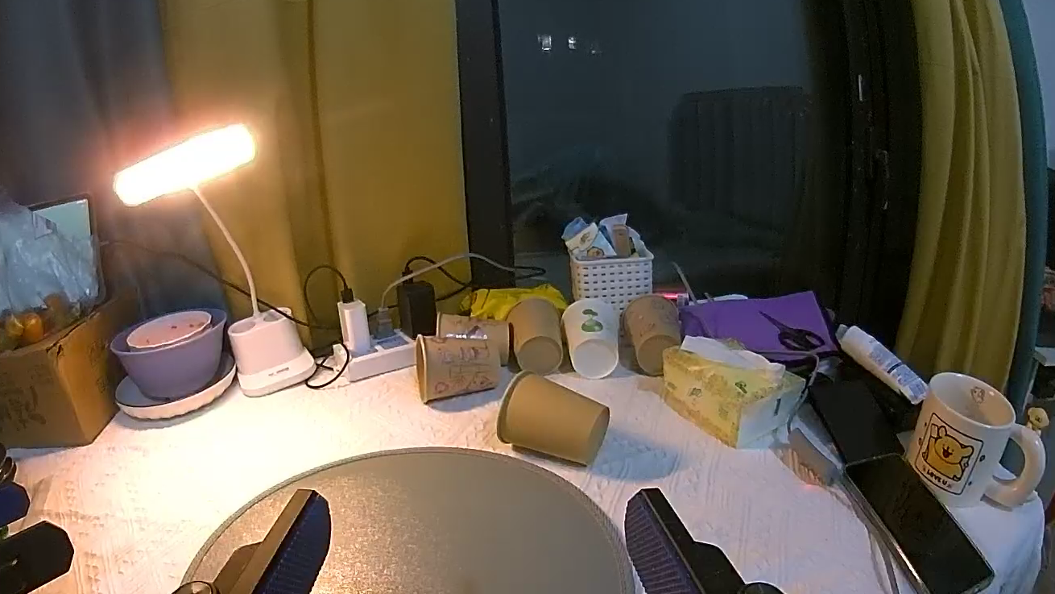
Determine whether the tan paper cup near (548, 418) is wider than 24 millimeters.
Yep.
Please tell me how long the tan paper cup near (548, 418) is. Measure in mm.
Approximately 91 millimeters.
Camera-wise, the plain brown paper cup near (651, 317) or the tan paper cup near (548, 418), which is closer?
The tan paper cup.
